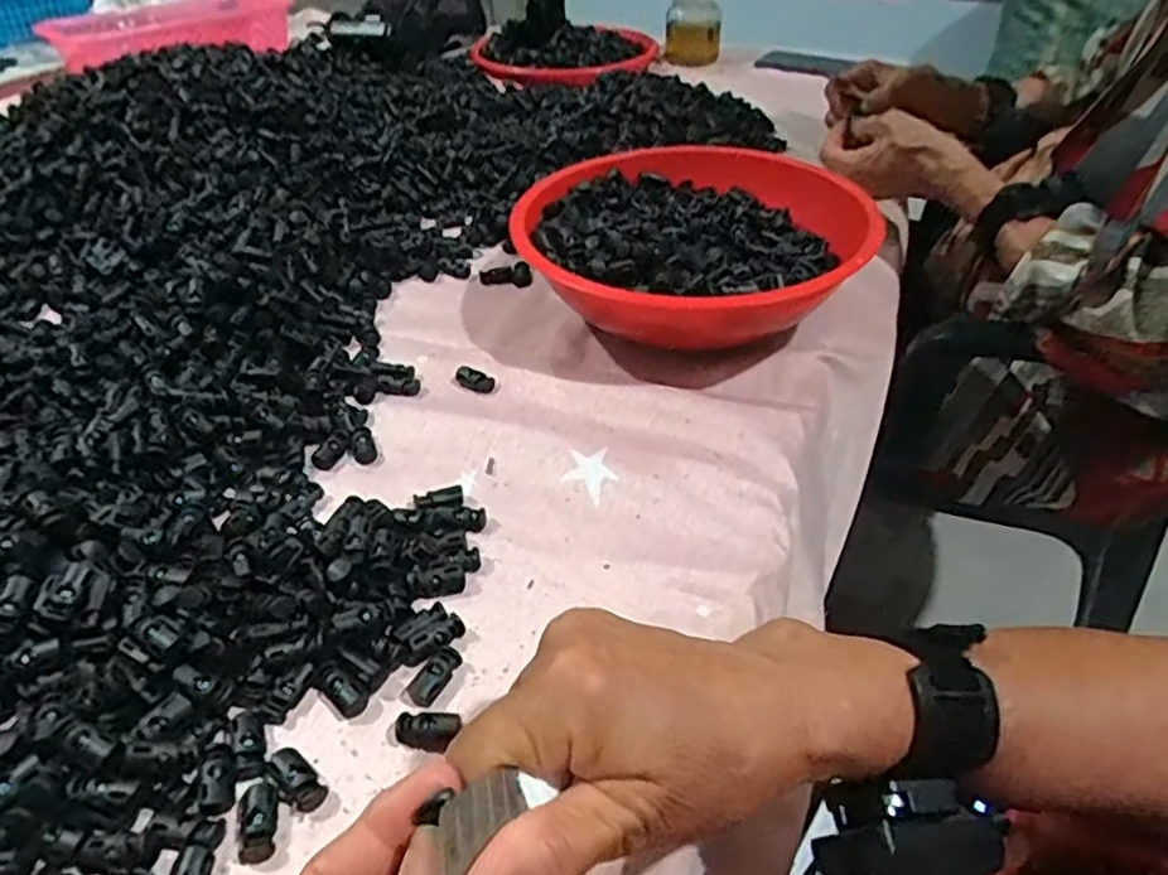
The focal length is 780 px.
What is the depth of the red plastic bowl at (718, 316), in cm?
57.2
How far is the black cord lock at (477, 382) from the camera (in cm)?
52.9
